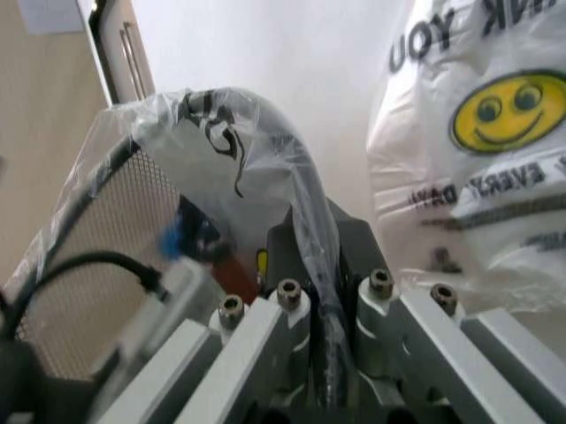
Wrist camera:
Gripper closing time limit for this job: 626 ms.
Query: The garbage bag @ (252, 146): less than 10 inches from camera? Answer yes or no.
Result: Yes
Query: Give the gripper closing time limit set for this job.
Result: 626 ms
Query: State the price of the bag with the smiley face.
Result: Can't tell from the photo.
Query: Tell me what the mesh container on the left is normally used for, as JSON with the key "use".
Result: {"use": "holding trash or other loose items"}
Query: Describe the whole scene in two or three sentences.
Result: A gripper with grey metal fingers is at the bottom of the view, with clear plastic film running between them and over the rim of a mesh container on the left. On the right, a translucent plastic bag printed with a yellow smiley face and dark lettering lies on a pale surface. A dark cable is also visible at the left.
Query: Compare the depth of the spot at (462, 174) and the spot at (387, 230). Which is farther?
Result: spot at (387, 230)
